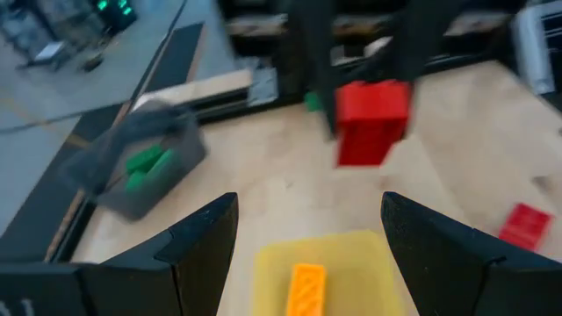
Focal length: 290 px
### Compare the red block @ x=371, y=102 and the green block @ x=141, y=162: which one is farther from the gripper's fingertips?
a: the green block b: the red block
a

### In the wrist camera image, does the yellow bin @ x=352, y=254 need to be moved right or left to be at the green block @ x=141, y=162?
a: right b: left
b

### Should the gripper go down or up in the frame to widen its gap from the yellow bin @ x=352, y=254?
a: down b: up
b

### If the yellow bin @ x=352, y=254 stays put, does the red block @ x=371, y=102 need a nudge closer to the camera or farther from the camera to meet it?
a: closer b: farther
b

